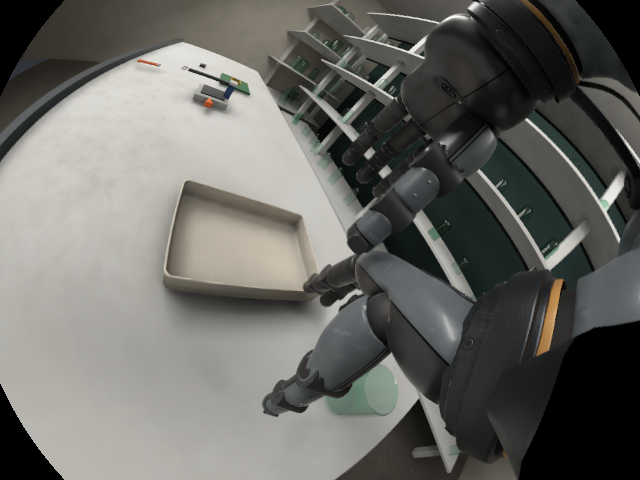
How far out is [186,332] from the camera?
0.477 feet

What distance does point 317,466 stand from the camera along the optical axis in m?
0.12

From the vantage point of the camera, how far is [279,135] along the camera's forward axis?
1.811 feet

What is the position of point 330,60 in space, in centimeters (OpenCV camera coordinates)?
(17.5, -299.6, 263.1)

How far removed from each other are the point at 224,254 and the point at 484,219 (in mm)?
2422

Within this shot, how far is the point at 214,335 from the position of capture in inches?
6.35

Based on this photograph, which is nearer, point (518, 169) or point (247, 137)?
point (247, 137)

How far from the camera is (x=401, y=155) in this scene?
257.7cm

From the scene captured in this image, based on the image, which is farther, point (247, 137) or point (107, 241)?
point (247, 137)

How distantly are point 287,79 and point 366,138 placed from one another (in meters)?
3.77

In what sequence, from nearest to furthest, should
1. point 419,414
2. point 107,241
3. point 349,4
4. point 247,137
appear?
1. point 107,241
2. point 247,137
3. point 419,414
4. point 349,4

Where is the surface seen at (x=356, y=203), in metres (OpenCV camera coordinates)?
(0.338, -0.338, 1.917)

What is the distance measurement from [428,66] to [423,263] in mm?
2478

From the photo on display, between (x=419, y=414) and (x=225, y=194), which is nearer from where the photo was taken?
(x=225, y=194)

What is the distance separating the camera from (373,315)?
80 millimetres

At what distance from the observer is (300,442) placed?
13.5 centimetres

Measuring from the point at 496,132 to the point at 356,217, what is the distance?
5.219ft

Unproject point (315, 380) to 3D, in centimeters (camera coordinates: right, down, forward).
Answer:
(-0.2, 6.5, 8.3)

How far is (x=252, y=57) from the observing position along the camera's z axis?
7.524ft

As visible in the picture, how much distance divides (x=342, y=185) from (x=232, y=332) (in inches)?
75.92

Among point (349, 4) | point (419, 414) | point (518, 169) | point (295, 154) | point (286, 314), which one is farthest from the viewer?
point (349, 4)

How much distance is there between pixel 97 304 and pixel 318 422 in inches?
9.21

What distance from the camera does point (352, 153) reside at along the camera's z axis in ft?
0.64
